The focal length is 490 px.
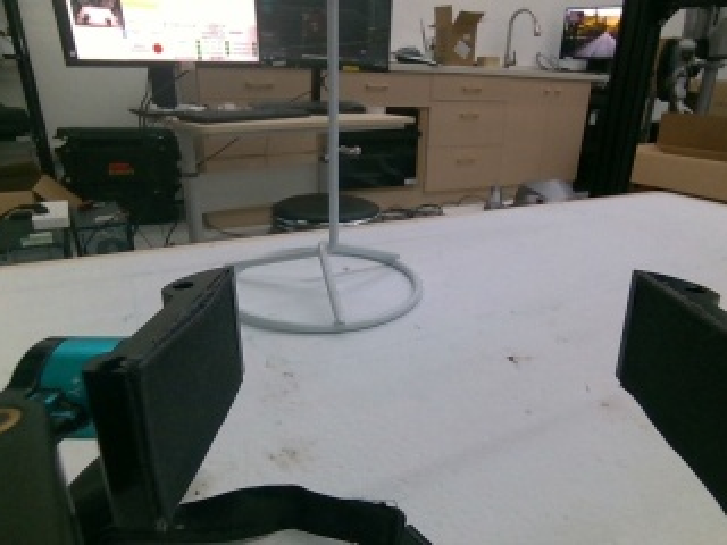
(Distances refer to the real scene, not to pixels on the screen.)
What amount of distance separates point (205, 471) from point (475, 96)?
10.455 ft

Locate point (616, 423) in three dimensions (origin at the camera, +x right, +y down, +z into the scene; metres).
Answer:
(0.109, 0.065, 0.208)

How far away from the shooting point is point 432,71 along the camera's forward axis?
286.0cm

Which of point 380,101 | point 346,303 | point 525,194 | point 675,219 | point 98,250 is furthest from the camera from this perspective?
point 380,101

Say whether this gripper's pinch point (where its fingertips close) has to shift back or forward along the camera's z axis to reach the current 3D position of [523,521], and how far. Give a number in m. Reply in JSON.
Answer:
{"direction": "forward", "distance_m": 0.048}

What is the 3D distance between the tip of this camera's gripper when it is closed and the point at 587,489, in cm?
11.4

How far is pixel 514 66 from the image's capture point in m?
3.401

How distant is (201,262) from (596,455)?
30.3 centimetres

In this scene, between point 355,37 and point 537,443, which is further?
point 355,37

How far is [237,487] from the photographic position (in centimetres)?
17.5

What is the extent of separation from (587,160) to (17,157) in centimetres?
353.6

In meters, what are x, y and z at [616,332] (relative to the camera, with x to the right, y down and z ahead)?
(0.149, 0.035, 0.284)

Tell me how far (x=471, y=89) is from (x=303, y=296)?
300.5 cm

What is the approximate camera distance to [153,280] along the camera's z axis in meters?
0.350

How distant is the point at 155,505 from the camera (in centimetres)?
6.9

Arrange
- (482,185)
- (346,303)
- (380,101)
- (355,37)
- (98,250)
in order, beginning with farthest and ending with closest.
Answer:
(482,185), (380,101), (355,37), (98,250), (346,303)

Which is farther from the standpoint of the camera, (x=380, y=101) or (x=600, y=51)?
(x=600, y=51)

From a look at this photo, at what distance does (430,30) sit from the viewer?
3.070 meters

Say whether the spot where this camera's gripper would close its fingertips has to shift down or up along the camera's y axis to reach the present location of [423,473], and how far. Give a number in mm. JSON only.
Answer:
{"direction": "down", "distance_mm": 67}

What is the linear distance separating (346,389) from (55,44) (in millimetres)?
3036

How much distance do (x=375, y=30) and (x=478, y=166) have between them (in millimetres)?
1494

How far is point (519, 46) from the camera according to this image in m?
3.419

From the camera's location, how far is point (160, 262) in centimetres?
38.5

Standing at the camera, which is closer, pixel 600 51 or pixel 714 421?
pixel 714 421

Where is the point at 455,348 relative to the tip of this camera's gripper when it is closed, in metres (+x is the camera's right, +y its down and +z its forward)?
(0.036, 0.034, 0.154)

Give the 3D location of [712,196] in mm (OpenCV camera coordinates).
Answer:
(1309, -286, 1789)

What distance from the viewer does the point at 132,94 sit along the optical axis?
2.745 metres
